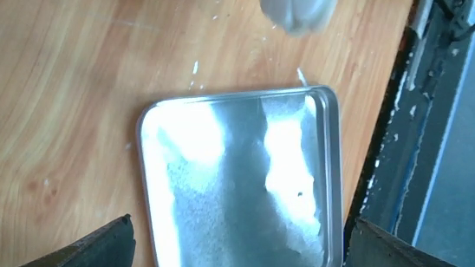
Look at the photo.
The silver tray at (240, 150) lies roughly 14.1 centimeters from the fingertips.
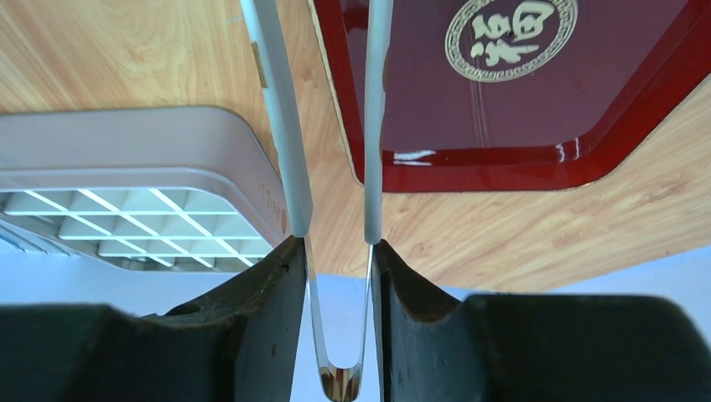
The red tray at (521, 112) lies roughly 13.9 centimeters from the fingertips.
